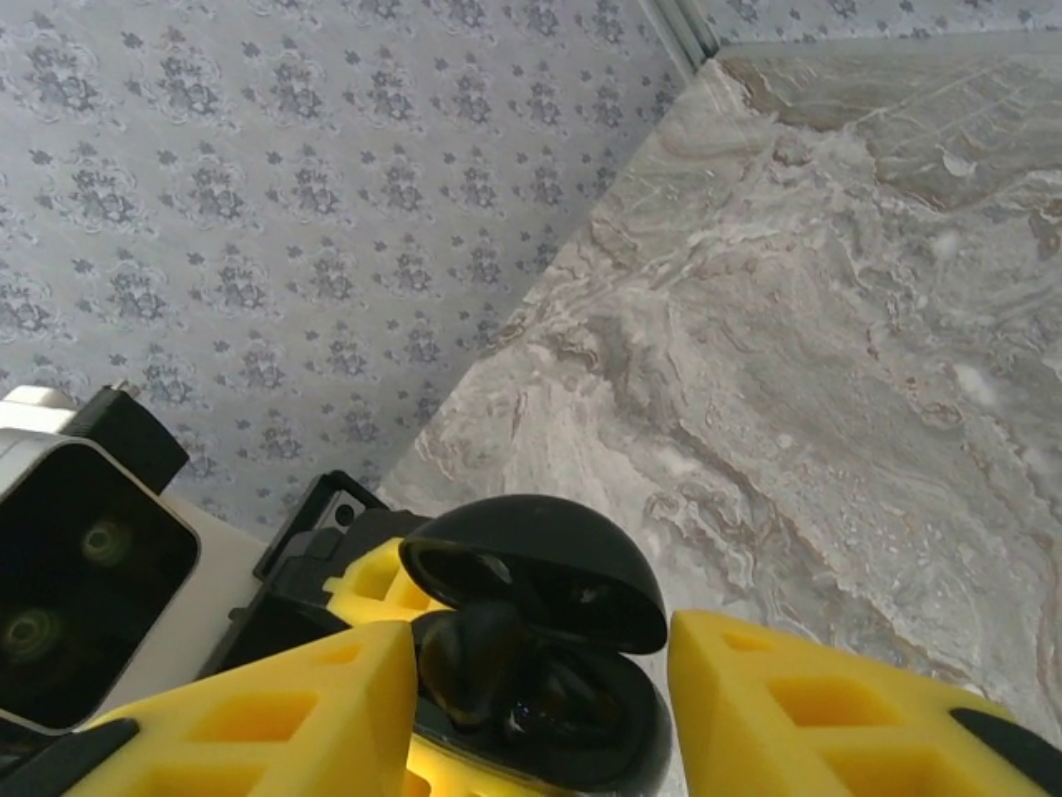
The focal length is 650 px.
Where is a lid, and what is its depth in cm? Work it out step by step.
Location: (543, 555)
Edges: (420, 526), (660, 598)
Span in pixels = sqrt((660 - 420)**2 + (598 - 526)**2) = 251 px
Actual span ~ 4.0 cm
Distance from the camera = focal length * actual span / span in pixels = 650 * 4.0 / 251 = 10.4 cm
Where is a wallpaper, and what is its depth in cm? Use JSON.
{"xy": [277, 208], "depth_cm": 60.5}
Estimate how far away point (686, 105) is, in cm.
70.4
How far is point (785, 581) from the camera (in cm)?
39.6
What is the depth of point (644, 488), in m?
0.495
